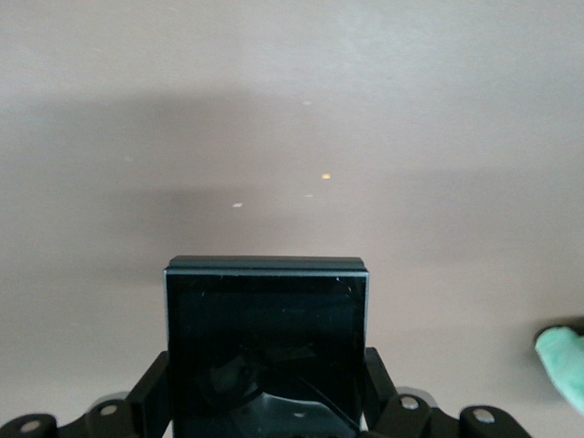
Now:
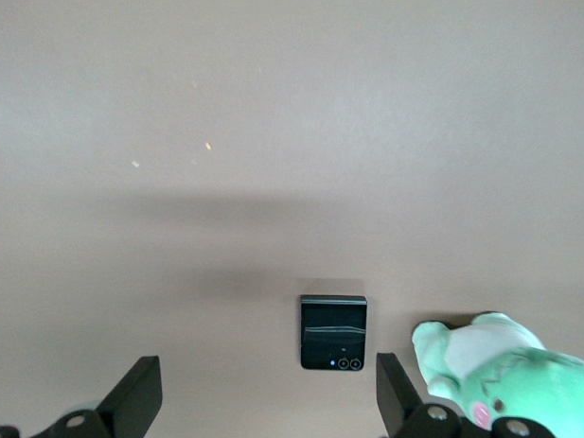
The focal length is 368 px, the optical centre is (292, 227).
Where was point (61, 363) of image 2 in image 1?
hidden
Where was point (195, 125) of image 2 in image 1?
[309, 153]
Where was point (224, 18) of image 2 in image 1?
[345, 14]
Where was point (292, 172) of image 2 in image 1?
[423, 196]
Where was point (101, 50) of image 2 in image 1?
[181, 68]
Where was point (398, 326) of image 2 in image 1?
[521, 334]
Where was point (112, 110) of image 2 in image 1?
[202, 143]
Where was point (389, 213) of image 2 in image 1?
[524, 228]
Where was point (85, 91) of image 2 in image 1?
[164, 122]
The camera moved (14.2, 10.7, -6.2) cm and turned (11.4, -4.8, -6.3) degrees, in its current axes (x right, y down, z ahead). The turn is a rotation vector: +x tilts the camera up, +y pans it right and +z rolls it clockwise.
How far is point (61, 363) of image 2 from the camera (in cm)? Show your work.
Match in image 1: hidden, so can't triangulate
Estimated depth ≈ 43.2 cm
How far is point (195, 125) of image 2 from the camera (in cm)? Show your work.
Match in image 1: (309, 153)
Lens distortion: small
Corrected for the turn = (309, 153) rotated by (-11.4, 4.8, 6.3) degrees = (343, 231)
Shift in x = 343 - 195 = 148 px
Pixels from centre = 343 - 292 = 51 px
Depth = (focal length · move right - pixels from centre · move ahead) / shift = (368 · 14.2 - 51 · (-6.2)) / 148 = (5225.6 - (-316.2)) / 148 = 5541.8 / 148 = 37.4 cm
